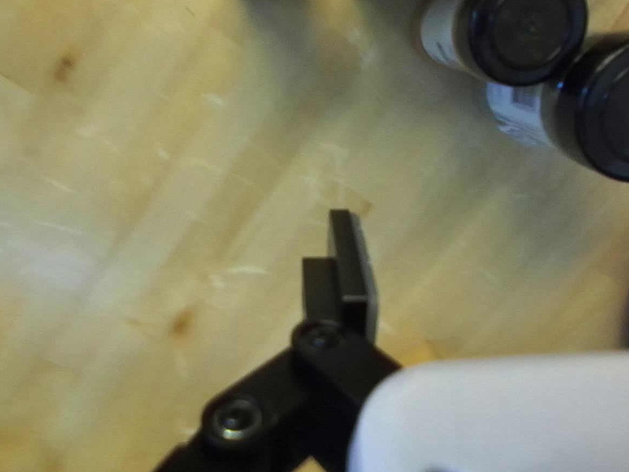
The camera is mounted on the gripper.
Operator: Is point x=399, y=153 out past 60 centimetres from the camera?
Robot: No.
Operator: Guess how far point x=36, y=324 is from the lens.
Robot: ~36.3 centimetres.
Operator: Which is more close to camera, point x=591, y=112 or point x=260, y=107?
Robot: Point x=591, y=112.
